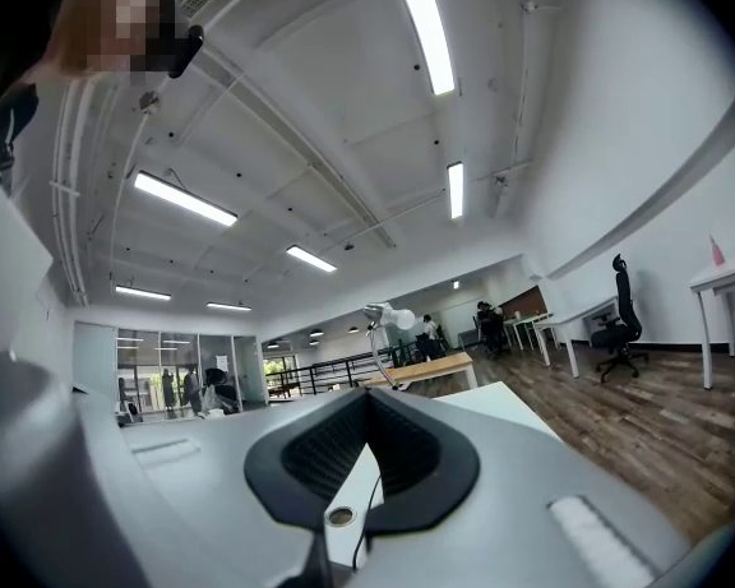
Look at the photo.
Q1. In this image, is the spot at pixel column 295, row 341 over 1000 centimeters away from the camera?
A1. no

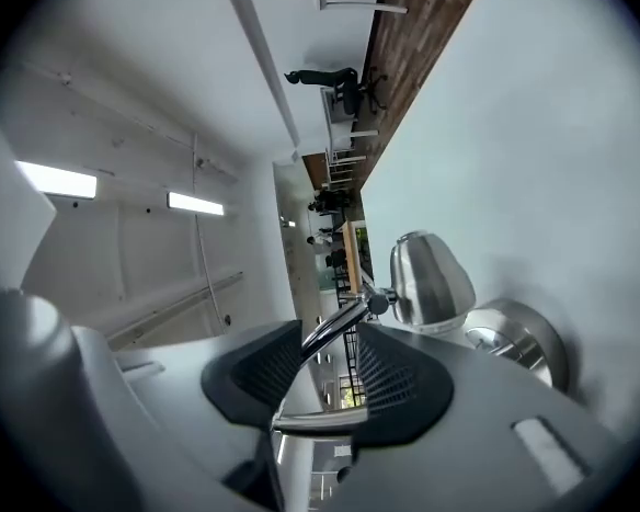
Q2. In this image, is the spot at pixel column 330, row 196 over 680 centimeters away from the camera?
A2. no

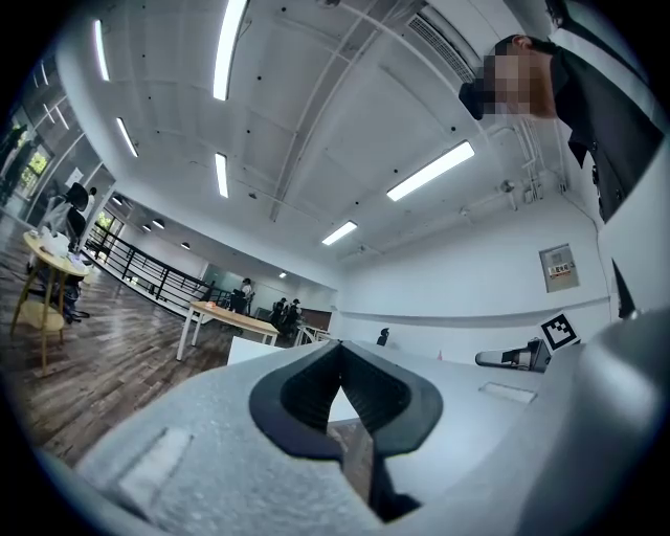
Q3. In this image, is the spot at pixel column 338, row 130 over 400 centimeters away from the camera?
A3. no

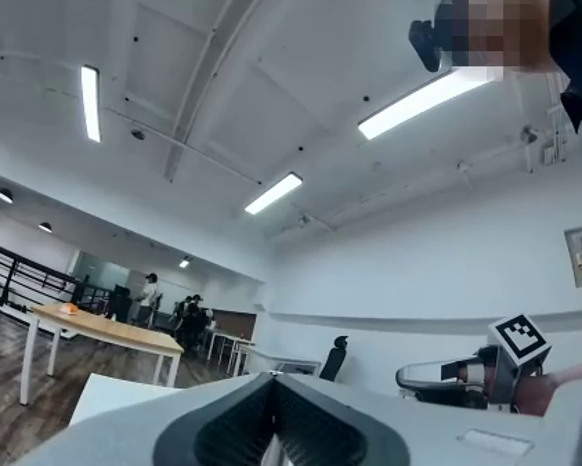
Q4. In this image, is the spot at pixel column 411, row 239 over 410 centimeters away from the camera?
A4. no

